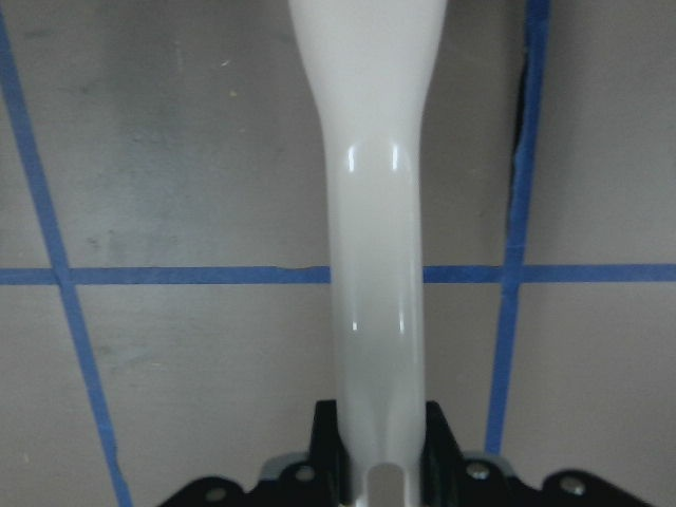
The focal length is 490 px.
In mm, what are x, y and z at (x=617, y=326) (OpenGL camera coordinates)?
(149, -38, -262)

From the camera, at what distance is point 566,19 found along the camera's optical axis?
0.677ft

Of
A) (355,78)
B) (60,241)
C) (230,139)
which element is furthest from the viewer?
(60,241)

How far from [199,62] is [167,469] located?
0.249 meters

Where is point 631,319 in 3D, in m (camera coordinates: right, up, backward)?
(0.155, -0.034, -0.260)

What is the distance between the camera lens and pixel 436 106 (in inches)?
8.76

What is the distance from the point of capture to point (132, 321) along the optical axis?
10.78 inches

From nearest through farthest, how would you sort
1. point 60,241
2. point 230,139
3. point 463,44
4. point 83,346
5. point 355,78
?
point 355,78 < point 463,44 < point 230,139 < point 60,241 < point 83,346

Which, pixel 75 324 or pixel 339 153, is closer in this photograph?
pixel 339 153

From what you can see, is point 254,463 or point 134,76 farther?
point 254,463

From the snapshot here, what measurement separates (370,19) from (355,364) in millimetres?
80

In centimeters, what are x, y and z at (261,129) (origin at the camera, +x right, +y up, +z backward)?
(-3.7, 5.9, -23.0)

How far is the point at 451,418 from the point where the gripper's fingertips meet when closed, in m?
0.146

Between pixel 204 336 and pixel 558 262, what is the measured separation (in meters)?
0.194

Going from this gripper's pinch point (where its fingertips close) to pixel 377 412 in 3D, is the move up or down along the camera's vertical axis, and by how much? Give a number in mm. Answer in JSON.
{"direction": "up", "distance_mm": 19}

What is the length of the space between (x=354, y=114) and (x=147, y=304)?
0.200 metres

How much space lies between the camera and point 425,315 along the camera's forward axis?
10.41 inches

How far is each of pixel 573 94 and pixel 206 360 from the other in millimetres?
233

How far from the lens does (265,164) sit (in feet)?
0.775

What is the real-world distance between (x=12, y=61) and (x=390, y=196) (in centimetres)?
20.9

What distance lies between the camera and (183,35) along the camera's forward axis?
0.215 meters

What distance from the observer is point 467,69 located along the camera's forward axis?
0.708ft

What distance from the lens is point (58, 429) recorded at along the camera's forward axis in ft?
1.007

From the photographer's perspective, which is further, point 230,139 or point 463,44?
point 230,139

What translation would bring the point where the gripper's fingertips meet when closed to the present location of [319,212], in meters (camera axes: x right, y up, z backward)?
(-0.022, 0.079, -0.084)

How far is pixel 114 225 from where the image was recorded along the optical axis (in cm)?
25.2

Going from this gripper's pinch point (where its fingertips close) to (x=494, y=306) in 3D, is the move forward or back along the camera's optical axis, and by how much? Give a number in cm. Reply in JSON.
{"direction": "forward", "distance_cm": 10.0}
